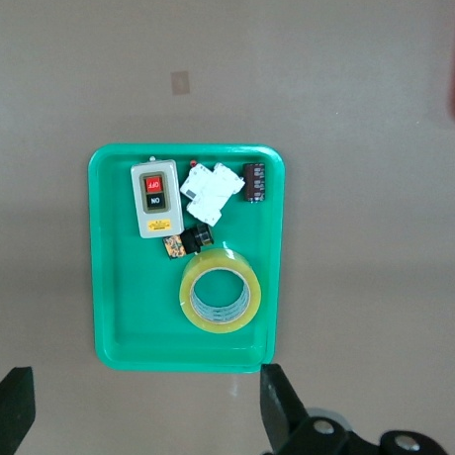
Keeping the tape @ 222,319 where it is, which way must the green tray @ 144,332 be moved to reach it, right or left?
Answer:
right
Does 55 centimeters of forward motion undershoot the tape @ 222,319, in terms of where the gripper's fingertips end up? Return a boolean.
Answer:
false
